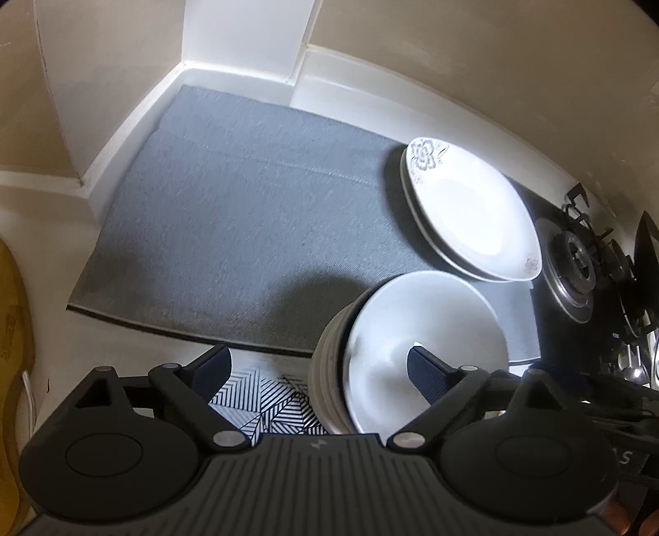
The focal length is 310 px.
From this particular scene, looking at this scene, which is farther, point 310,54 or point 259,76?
point 310,54

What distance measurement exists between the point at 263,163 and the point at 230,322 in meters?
0.18

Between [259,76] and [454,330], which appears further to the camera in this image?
[259,76]

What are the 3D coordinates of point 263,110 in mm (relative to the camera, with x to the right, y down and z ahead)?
(-75, -213, 351)

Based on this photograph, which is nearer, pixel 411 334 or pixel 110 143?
pixel 411 334

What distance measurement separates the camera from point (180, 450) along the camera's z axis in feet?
0.17

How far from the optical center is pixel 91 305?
0.20 meters

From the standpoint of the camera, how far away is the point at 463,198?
37.6 centimetres

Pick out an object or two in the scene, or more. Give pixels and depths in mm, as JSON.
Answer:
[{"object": "grey mat", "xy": [247, 231], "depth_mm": 280}, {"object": "bowls", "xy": [388, 333], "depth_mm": 185}, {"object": "top plate", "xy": [470, 215], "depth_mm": 364}]

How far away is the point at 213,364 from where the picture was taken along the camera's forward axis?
121 mm

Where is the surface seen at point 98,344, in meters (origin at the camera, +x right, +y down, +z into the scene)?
(-0.178, 0.056, 0.193)

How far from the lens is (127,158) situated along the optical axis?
24.5cm

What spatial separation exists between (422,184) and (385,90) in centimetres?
24.0

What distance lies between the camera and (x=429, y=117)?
1.612 ft

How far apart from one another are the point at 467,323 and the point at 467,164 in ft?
1.03

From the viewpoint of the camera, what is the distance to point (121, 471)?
0.04 metres

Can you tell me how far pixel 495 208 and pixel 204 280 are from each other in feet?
1.29

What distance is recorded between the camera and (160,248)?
0.24 meters
